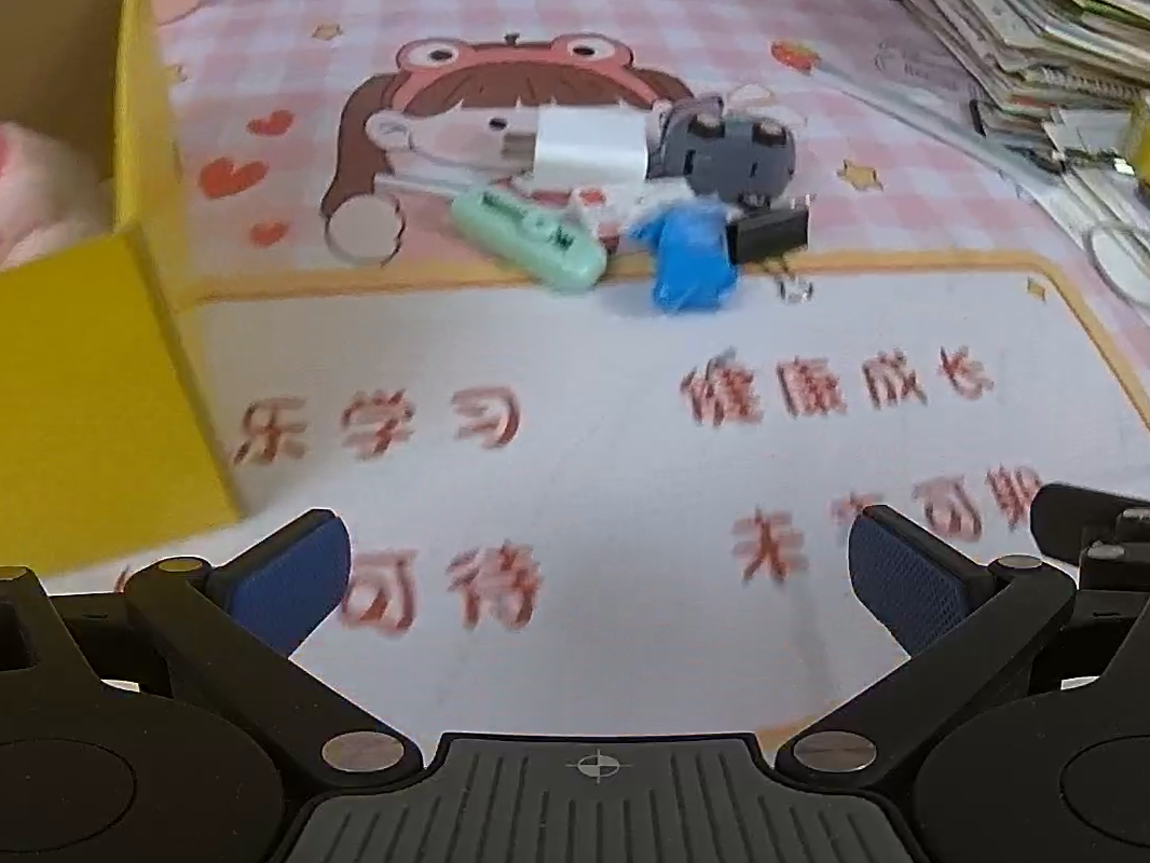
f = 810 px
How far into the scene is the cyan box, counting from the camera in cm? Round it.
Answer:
I don't see any cyan box in this image.
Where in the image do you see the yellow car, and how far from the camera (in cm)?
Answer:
I can't find the yellow car in this picture.
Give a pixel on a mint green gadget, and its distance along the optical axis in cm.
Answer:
(531, 236), 33 cm
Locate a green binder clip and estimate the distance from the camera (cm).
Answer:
I can't see the green binder clip here.
